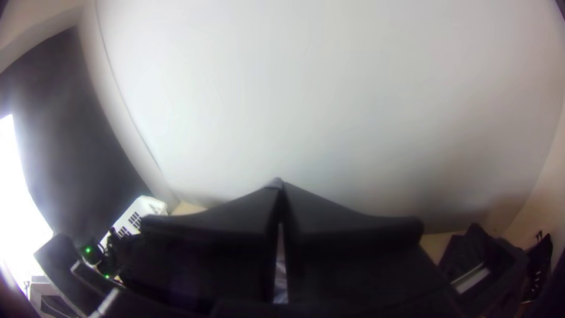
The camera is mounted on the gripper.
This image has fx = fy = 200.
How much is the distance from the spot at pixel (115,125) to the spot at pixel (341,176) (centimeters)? about 152.3 cm
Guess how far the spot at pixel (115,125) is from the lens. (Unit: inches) about 43.7 in
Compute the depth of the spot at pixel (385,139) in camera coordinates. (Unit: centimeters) about 44.1 cm
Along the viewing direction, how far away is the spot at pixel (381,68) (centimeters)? about 36.0 cm
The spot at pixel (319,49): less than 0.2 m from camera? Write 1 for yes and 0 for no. 0
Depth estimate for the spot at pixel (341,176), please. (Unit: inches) about 21.6 in
